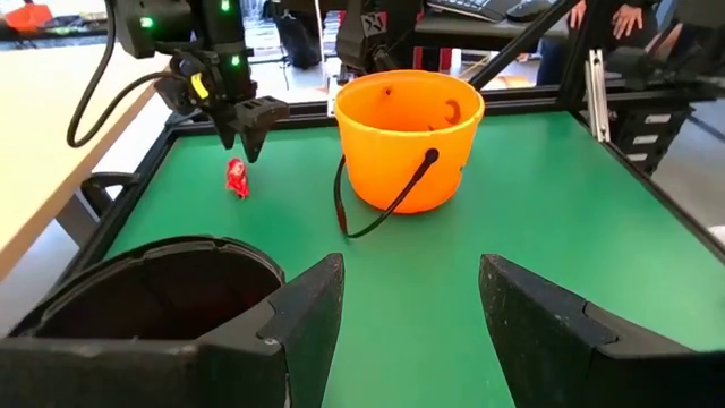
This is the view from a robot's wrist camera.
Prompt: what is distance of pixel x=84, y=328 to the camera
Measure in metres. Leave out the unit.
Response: 0.259

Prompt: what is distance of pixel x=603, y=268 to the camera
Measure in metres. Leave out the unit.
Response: 0.404

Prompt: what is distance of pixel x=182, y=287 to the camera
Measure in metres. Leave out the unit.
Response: 0.297

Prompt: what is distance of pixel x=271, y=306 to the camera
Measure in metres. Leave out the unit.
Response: 0.071

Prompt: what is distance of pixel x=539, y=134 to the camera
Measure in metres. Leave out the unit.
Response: 0.619

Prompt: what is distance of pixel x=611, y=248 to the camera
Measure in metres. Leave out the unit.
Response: 0.424

